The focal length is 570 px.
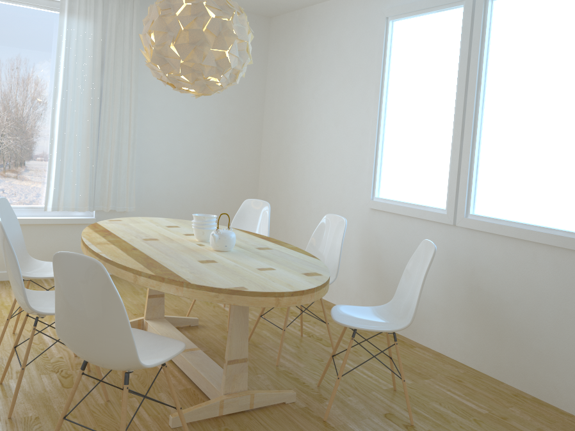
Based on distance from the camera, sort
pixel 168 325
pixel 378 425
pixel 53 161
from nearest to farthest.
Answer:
pixel 378 425 → pixel 168 325 → pixel 53 161

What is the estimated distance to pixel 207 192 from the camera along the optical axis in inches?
231

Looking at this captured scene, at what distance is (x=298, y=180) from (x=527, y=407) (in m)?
2.97

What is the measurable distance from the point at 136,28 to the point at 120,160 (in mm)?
1233

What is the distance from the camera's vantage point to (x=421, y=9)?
3998mm

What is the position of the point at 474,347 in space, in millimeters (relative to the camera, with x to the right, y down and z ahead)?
(1208, 852, 3712)

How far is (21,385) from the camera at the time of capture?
3048mm

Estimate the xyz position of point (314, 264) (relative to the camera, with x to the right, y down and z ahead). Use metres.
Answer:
(0.14, 0.26, 3.04)

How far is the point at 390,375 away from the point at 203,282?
1.58m

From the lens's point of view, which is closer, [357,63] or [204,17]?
[204,17]

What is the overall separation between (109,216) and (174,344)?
322cm

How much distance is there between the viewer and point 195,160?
18.9 feet

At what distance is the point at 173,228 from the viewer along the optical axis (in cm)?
387

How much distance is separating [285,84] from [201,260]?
3212mm

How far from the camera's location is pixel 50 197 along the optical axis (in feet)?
16.5

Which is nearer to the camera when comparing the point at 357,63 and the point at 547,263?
the point at 547,263

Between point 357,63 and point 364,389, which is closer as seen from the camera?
point 364,389

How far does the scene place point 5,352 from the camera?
347 centimetres

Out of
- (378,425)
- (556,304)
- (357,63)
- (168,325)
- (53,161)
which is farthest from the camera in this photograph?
(53,161)

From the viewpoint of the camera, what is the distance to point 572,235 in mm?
3083

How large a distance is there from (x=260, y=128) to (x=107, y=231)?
9.28 ft

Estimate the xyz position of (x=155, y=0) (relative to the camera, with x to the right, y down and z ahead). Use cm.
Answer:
(-126, -205, 530)

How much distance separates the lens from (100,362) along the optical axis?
2201mm
